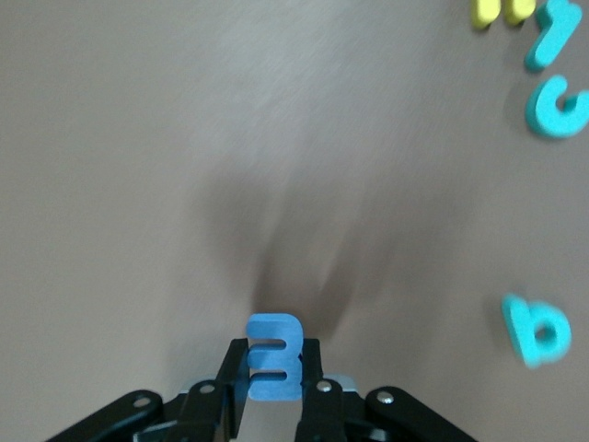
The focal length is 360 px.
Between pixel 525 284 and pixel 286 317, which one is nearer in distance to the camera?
pixel 286 317

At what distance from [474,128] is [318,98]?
72 millimetres

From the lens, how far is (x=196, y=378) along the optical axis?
177 mm

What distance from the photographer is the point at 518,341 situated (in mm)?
167

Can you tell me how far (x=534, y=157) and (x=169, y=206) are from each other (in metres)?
0.17

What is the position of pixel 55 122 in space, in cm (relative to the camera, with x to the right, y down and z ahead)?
(-10.9, -4.7, 16.0)

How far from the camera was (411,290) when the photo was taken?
0.560 feet

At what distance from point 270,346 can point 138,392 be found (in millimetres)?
56

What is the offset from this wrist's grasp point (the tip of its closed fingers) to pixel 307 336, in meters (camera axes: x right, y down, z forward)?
(0.015, -0.008, 0.010)

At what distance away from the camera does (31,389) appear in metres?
0.18

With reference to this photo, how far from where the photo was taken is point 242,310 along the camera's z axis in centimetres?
17.2

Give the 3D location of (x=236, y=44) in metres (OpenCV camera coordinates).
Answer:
(-0.027, -0.079, 0.156)

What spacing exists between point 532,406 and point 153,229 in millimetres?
207

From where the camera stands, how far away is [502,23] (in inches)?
6.09

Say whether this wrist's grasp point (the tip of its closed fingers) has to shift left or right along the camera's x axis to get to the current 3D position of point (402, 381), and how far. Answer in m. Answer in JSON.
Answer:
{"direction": "right", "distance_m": 0.063}

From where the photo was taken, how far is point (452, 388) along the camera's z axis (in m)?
0.18

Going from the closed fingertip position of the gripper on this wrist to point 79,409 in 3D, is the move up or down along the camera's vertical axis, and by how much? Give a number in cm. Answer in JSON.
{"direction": "down", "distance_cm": 3.1}

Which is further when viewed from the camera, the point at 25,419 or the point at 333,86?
the point at 25,419

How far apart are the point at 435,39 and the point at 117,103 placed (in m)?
0.14

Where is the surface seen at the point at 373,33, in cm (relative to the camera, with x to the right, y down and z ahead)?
(3.3, -8.4, 15.5)

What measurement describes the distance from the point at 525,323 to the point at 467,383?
0.04 metres

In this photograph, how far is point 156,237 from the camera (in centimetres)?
16.7

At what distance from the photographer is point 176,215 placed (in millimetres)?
166

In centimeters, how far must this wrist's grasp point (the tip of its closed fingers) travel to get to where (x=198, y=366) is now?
4.1
